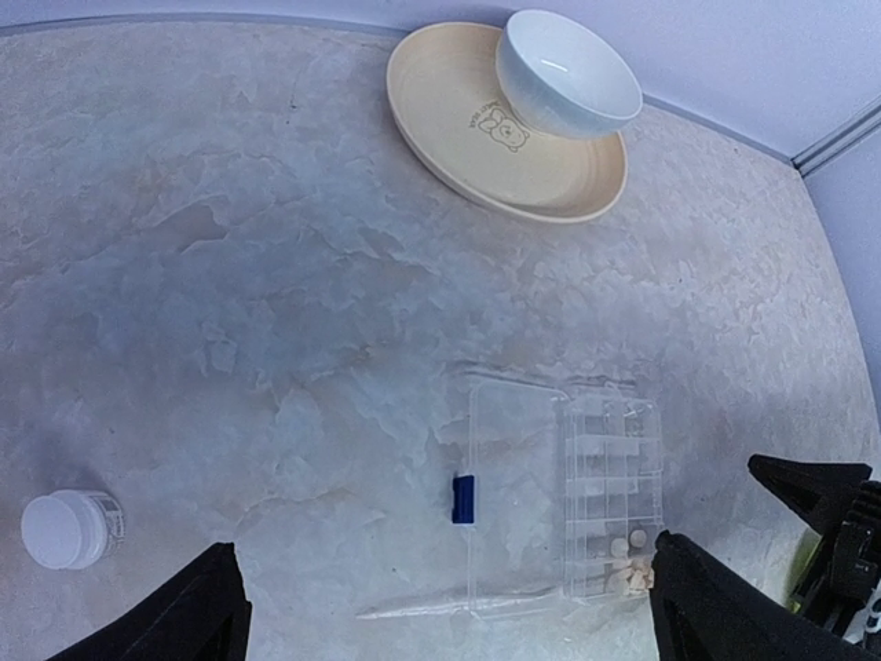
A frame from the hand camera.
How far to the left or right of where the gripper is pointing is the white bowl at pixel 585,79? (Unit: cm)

To line the gripper up with the white bowl at pixel 585,79, it needs to move 11.9 cm right.

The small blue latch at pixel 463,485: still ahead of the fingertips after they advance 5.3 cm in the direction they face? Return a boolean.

True

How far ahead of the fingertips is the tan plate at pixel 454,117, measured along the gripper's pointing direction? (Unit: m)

The approach depth from the fingertips to the tan plate at pixel 454,117 is about 0.307 m.

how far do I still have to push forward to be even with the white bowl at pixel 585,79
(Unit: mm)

The forward distance from the fingertips along the gripper's axis to the white bowl at pixel 585,79 is 344 mm.

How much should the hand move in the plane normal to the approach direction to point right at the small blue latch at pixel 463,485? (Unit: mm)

The in-plane displacement from the gripper axis to the small blue latch at pixel 463,485 amounts to 10 mm right and 93 mm down.

